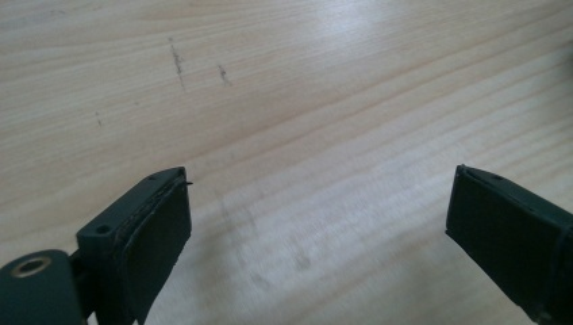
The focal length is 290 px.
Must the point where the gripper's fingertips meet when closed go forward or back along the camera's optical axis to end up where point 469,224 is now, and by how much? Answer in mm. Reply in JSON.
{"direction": "back", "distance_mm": 30}

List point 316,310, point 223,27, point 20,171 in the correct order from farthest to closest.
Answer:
point 223,27
point 20,171
point 316,310

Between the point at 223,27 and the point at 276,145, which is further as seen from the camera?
the point at 223,27

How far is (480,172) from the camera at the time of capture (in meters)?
0.083

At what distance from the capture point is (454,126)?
0.136 meters

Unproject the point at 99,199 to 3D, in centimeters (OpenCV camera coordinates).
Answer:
(-7.8, 1.5, 12.2)

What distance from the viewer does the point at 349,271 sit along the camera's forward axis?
4.24 inches

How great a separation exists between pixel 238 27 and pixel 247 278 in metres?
0.136

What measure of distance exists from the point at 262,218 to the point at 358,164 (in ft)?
0.155

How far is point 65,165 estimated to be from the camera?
130 millimetres

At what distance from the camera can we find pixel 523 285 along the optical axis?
0.068m

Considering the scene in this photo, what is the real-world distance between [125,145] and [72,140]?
2.6 centimetres

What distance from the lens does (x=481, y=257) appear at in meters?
0.080

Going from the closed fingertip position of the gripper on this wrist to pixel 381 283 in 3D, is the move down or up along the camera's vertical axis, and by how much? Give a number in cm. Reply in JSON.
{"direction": "down", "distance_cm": 3.6}

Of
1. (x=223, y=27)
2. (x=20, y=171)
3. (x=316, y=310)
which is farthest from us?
(x=223, y=27)

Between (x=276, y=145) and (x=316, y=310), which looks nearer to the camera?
(x=316, y=310)

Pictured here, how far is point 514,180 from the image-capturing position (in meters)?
0.123

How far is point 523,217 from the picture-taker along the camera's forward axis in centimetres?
6.7

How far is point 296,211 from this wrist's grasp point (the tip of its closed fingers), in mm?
14

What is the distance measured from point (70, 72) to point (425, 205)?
187mm

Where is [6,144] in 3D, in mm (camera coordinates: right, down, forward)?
(-130, -9, 135)

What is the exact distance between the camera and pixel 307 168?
127mm

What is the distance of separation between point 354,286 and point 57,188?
129 millimetres

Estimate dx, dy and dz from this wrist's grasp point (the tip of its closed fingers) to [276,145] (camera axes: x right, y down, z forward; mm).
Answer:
(-14, -15, 19)

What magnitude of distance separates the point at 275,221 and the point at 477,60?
13.7cm

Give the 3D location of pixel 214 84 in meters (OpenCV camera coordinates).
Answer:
(-0.037, -0.040, 0.150)
